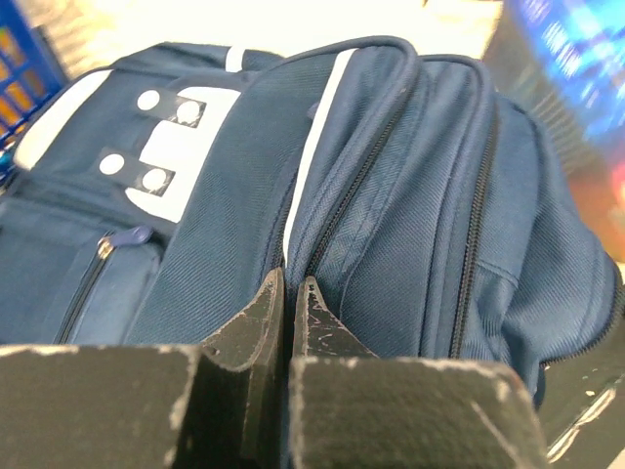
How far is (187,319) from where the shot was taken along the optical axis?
17.8 cm

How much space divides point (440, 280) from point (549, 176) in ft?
0.291

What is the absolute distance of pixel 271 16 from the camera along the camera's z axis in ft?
1.455

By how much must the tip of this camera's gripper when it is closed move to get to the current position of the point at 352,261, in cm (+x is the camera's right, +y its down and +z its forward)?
(2.2, -0.8, 0.2)

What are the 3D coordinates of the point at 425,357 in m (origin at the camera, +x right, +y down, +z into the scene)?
(0.043, 0.045, 0.143)

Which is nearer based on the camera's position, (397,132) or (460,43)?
(397,132)

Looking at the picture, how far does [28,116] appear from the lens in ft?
1.069

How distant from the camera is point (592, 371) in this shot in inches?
16.50

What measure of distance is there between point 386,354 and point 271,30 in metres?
0.415

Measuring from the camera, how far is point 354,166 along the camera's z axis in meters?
0.157

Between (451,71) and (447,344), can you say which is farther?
(451,71)

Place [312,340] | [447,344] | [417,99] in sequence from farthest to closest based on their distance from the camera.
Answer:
1. [417,99]
2. [447,344]
3. [312,340]

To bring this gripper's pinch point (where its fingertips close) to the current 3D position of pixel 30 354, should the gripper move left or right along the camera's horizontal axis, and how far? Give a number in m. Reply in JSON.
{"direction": "left", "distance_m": 0.019}

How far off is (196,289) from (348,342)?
11.7 cm

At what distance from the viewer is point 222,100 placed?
12.04 inches

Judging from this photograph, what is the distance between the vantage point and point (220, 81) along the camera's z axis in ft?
1.034

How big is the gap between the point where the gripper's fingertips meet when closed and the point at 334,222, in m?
0.028

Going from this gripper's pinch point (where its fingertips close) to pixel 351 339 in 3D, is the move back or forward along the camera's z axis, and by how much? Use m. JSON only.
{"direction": "back", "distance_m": 0.065}

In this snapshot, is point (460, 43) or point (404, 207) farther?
point (460, 43)

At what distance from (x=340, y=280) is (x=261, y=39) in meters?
0.380

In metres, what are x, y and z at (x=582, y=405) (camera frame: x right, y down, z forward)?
(0.294, 0.183, 0.409)

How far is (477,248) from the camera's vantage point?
157mm

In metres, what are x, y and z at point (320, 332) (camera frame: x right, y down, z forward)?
(0.002, 0.022, 0.088)

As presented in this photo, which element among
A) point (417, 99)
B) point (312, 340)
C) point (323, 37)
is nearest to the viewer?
point (312, 340)

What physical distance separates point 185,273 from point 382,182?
0.104m

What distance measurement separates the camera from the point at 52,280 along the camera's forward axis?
0.293m

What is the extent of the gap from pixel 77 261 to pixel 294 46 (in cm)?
32.4
